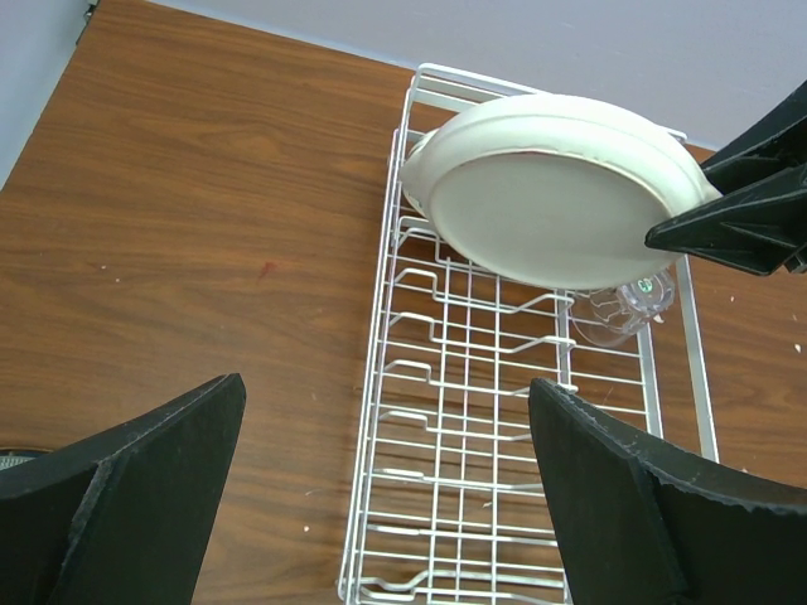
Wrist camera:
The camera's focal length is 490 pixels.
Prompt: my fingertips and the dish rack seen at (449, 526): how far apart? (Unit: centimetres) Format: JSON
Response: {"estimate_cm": 30}

